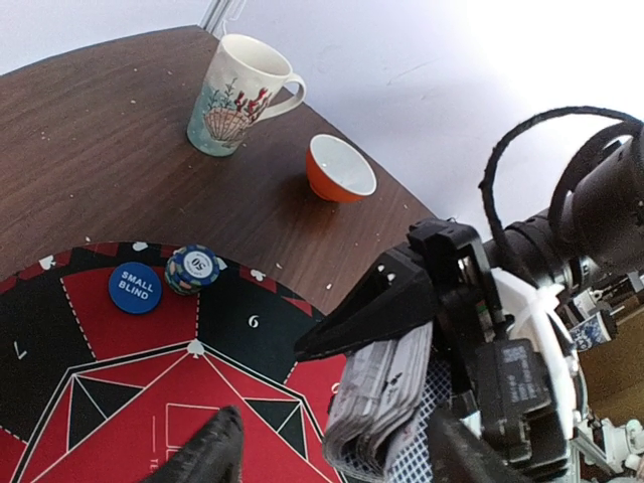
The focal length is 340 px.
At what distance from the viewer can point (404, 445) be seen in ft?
0.336

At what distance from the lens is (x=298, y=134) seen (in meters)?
0.557

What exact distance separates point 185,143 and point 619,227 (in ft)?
1.432

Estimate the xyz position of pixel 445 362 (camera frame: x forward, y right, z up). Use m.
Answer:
(0.159, 0.058, -0.056)

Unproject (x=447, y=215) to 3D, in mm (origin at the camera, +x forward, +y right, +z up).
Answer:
(751, 267, 84)

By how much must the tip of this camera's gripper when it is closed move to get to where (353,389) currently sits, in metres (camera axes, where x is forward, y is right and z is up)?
(0.028, 0.007, 0.000)

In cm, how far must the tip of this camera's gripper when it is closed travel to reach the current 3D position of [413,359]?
4.6

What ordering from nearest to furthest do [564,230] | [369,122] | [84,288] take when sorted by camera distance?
1. [564,230]
2. [84,288]
3. [369,122]

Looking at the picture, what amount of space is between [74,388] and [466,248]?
0.896ft

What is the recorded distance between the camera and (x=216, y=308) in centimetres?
30.1

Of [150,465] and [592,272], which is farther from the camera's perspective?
[150,465]

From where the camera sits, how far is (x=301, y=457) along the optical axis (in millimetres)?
266

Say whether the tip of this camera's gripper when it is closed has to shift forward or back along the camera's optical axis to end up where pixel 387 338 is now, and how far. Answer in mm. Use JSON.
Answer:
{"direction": "forward", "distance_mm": 56}

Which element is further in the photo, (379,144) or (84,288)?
(379,144)

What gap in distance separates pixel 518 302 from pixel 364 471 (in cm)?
9.0

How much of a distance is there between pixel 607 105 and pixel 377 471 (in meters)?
0.763

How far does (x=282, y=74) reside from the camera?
36.6cm

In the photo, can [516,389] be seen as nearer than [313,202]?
Yes

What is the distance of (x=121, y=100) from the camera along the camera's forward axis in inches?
14.08

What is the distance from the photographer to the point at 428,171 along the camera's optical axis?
2.311 ft

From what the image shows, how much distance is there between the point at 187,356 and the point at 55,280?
13.2 cm

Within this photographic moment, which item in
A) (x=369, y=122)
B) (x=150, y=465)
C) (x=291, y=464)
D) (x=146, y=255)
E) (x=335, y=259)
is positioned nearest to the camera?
(x=150, y=465)

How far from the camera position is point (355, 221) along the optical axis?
0.514 metres

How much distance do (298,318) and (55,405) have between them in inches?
9.73

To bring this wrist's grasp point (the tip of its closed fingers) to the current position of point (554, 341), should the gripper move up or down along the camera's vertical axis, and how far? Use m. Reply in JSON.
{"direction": "up", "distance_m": 0.023}

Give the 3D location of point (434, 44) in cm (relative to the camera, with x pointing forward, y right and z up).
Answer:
(55.0, 19.7, 39.9)

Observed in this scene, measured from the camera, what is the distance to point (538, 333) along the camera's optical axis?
0.319ft
